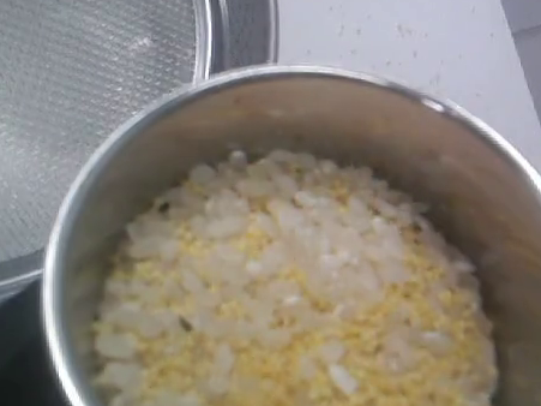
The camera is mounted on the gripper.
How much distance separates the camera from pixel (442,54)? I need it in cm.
39.7 cm
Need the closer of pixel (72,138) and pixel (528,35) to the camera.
pixel (72,138)
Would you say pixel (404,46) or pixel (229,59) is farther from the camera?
pixel (404,46)
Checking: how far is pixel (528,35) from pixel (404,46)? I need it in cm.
60.6 cm
